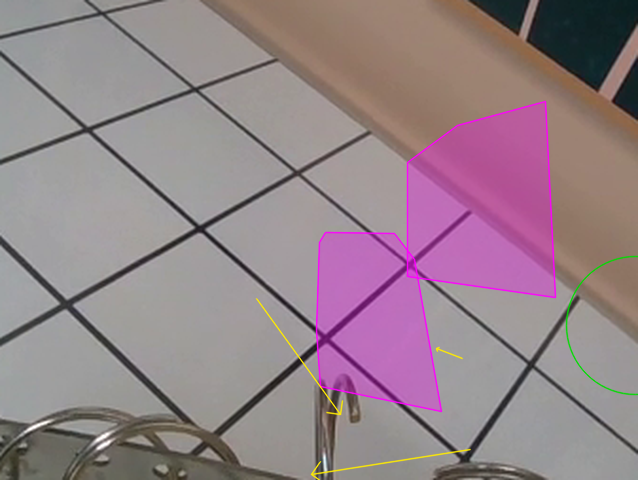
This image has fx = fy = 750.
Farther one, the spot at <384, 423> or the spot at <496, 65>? Of the pair the spot at <384, 423> and the spot at <496, 65>, the one farther out is the spot at <496, 65>.
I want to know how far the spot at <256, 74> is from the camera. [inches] The camera depth at the spot at <256, 74> is 23.1 in.
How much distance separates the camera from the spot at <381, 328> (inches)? Measured from the camera, the spot at <381, 328> is 17.4 in away.
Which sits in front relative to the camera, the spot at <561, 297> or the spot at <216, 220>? Of the spot at <561, 297> and the spot at <216, 220>, the lower depth value goes to the spot at <216, 220>.
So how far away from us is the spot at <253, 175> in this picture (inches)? The range from the camera to the spot at <253, 175> is 19.6 in.
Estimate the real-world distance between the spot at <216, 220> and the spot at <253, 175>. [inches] The spot at <216, 220> and the spot at <253, 175> are 2.3 in apart.
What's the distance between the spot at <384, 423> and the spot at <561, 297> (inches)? Straight-line distance, the spot at <384, 423> to the spot at <561, 297>: 8.0 in.
